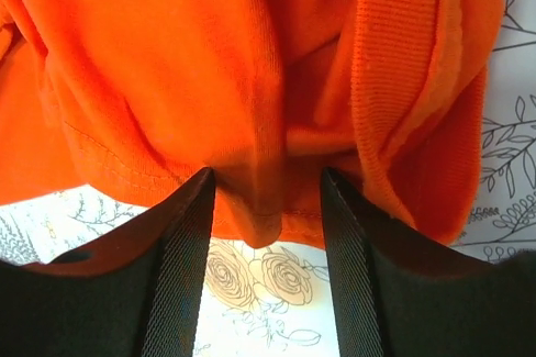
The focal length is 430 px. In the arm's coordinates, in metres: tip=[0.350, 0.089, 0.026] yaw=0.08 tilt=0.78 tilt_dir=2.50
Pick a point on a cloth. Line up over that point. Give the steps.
Cloth: at (293, 20)
Spot straight below the gripper: (266, 176)
Gap right in the image ≈ 0.010 m
Gap up in the image ≈ 0.054 m
Image right, in the arm's axes = (cos(yaw), sin(yaw)) = (cos(0.08), sin(0.08)) = (0.997, 0.080)
Image up, in the arm's axes = (-sin(yaw), cos(yaw)) = (-0.080, 0.997)
Move = gap right × image right + gap up × image up = 0.010 × (0.997, 0.080) + 0.054 × (-0.080, 0.997) = (0.006, 0.055) m
Target = tip + move = (0.350, 0.089) + (0.006, 0.055) = (0.356, 0.144) m
Length of the move = √(0.006² + 0.055²) = 0.055 m
Lined up already (within 0.02 m)? 0.055 ≥ 0.02, so no
